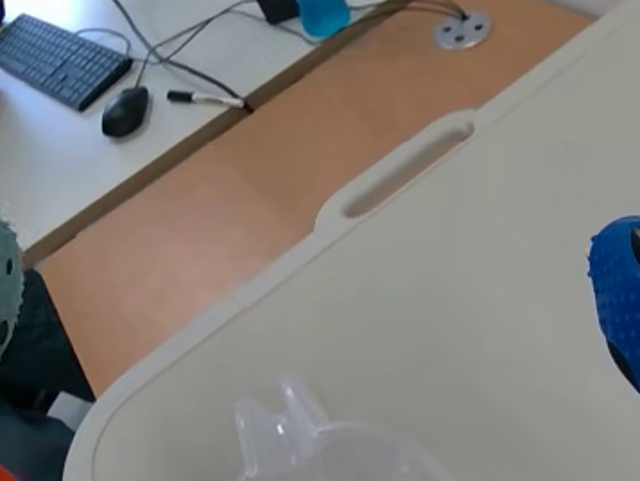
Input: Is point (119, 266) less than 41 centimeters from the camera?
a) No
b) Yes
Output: a
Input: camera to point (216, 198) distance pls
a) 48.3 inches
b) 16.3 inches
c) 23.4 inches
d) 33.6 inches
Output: d
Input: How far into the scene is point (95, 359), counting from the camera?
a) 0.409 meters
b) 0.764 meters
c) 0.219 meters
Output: b
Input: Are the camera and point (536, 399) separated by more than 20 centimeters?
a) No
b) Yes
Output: b
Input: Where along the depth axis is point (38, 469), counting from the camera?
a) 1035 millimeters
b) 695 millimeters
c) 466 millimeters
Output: a
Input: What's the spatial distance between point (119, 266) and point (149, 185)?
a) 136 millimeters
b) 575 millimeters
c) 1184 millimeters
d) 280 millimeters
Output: a
